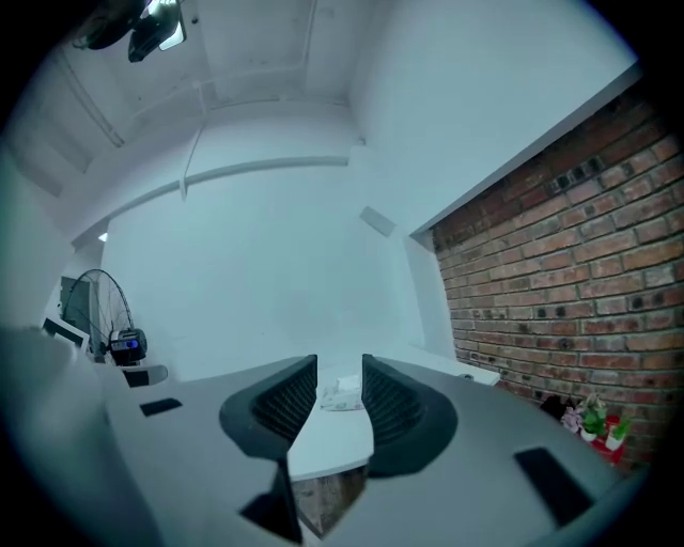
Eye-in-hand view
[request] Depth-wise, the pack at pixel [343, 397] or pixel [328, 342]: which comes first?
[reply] pack at pixel [343, 397]
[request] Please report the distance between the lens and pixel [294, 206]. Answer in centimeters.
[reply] 94.1
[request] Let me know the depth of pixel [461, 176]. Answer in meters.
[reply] 0.489
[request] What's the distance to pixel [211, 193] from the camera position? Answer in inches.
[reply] 32.8
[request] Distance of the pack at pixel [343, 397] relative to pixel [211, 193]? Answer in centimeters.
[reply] 134.2
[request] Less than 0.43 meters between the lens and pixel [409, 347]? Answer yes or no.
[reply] no
